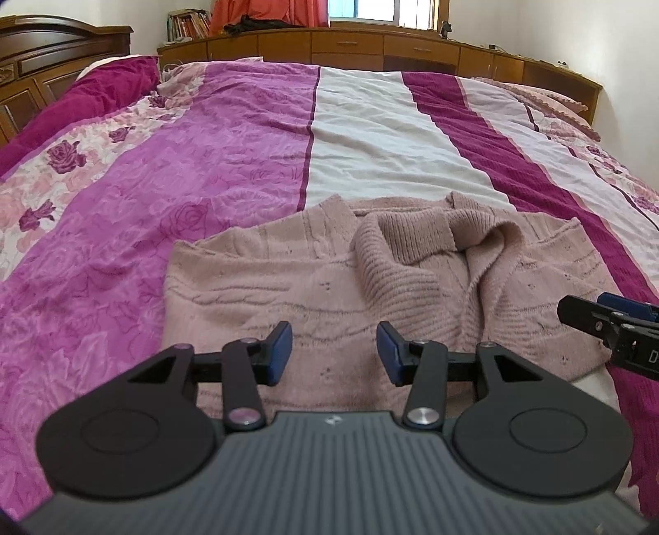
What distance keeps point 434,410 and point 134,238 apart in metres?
0.356

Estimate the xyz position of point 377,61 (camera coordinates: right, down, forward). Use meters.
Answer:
(0.325, -1.433, 1.954)

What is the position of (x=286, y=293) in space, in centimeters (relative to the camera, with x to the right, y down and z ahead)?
(-3.7, 3.2, 23.5)

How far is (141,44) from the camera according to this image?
57.60 inches

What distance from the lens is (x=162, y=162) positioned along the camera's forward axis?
1.569 feet

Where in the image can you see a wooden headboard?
(41, 62)

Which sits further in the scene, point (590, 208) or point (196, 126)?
point (196, 126)

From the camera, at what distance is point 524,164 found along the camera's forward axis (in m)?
0.516

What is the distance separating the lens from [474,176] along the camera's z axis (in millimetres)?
445

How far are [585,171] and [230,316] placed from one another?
0.774 metres

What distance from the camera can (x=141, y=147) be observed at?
21.81 inches

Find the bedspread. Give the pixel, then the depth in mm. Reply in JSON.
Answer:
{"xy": [206, 165], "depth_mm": 470}

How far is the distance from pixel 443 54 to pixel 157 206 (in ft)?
7.955

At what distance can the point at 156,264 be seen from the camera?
0.277 m

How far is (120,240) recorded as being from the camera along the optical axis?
301 mm

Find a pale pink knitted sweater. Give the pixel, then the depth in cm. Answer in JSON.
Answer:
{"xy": [288, 288], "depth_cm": 25.2}

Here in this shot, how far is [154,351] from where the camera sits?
7.97 inches

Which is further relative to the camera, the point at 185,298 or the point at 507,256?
the point at 185,298

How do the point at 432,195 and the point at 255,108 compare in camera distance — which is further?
the point at 255,108

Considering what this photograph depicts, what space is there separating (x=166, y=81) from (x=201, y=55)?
1.130 metres
